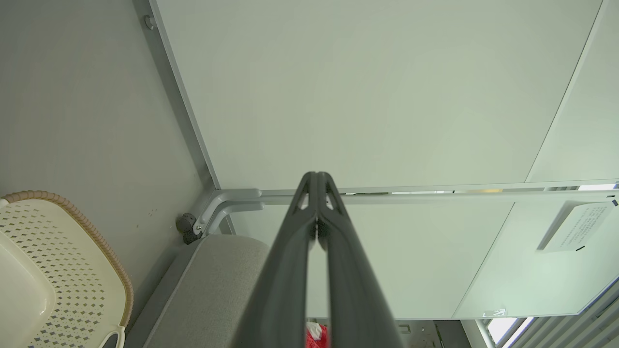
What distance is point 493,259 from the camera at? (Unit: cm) About 107.3cm from the camera.
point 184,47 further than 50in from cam Nope.
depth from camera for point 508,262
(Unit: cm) That's 107.8cm.
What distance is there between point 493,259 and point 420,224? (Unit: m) Roughly 0.458m in a straight line.
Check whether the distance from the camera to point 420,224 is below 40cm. Nope.
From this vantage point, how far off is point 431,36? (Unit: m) Close to 0.596m.
